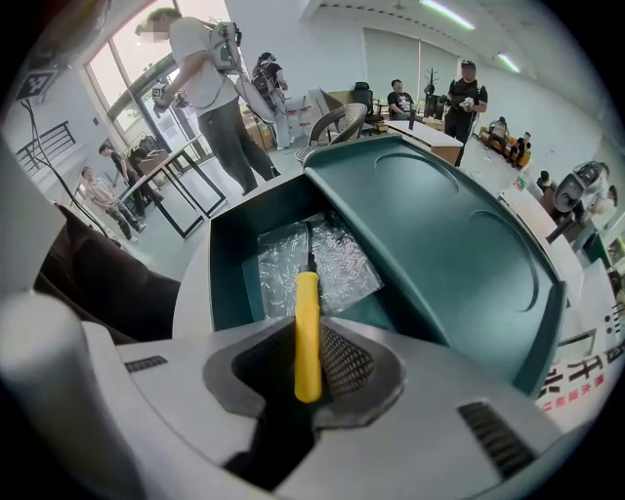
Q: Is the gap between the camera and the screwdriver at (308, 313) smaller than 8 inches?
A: yes
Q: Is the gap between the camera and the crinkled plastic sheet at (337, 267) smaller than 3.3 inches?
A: no
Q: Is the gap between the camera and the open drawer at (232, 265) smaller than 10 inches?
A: yes
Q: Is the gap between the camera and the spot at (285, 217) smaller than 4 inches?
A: no
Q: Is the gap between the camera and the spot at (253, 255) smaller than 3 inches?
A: no
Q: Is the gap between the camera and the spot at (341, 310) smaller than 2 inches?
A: no
